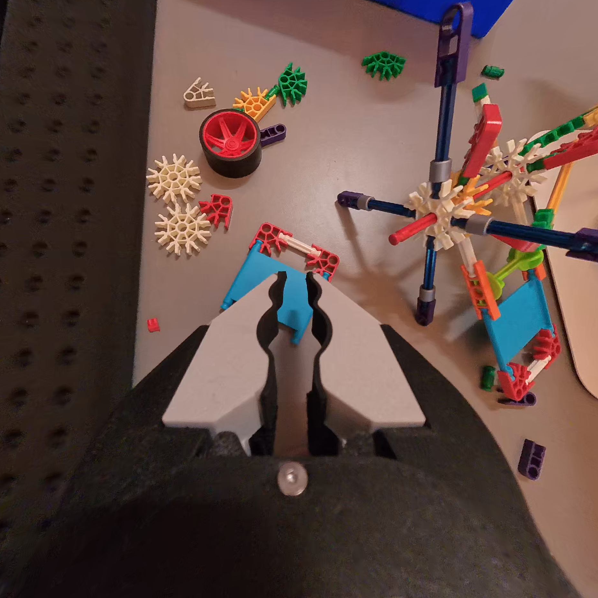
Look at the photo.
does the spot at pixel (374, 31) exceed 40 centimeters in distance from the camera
No.

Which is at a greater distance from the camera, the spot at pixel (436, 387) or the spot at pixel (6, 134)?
spot at pixel (6, 134)

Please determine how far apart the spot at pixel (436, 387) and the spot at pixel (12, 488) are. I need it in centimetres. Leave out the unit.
21.2

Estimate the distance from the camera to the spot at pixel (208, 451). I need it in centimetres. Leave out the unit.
6.1

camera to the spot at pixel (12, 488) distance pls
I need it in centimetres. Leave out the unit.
13.3

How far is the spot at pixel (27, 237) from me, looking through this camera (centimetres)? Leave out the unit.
15.7

